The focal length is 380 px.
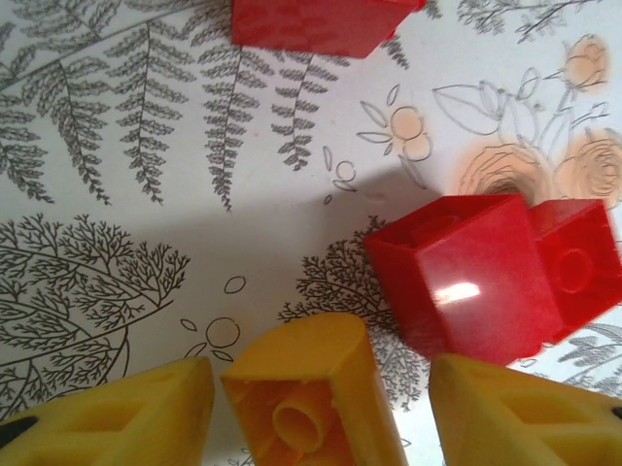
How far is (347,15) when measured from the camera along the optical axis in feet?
0.276

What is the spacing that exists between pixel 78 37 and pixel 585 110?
15.8cm

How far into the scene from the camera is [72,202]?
94mm

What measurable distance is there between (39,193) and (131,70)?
0.038 m

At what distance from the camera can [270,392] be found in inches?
3.34

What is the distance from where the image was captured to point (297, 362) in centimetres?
8.1

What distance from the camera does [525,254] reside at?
9.1 centimetres

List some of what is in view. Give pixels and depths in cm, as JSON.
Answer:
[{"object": "orange-yellow lego", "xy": [302, 373], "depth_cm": 7.6}, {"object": "desk", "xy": [118, 146], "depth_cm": 9.6}]

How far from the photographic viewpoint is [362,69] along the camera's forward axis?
0.362 ft

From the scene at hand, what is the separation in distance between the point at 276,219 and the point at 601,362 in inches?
5.28

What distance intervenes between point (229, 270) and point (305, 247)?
0.073 feet

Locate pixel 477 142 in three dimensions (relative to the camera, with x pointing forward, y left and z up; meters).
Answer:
(0.121, -0.053, 0.029)

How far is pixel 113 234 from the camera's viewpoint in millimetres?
97

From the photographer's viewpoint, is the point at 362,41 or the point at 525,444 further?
the point at 362,41

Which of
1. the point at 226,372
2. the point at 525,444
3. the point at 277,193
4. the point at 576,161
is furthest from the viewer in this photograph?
the point at 576,161

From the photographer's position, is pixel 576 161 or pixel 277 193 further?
pixel 576 161

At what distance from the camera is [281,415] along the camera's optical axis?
8.2 cm

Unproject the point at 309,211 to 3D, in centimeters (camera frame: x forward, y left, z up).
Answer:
(10.9, 0.1, 0.6)
